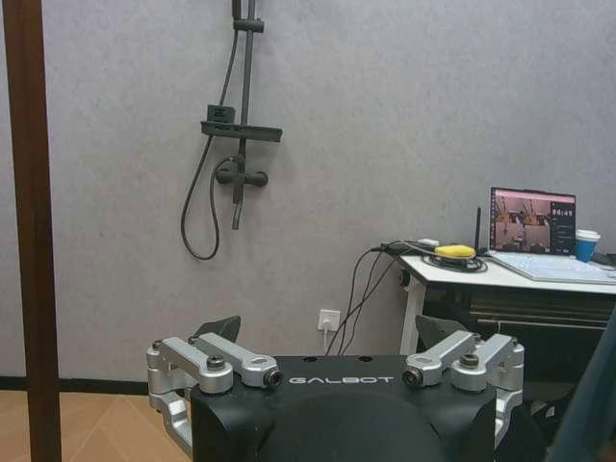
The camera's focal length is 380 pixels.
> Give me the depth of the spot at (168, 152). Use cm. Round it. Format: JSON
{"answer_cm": 141}
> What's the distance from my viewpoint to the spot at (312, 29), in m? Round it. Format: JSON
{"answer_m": 1.36}
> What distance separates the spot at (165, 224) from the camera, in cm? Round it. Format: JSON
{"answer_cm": 146}
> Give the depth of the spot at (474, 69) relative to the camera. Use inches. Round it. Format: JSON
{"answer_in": 56}
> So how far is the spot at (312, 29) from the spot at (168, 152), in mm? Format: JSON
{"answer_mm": 690}
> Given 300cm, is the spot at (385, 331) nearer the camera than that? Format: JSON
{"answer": true}
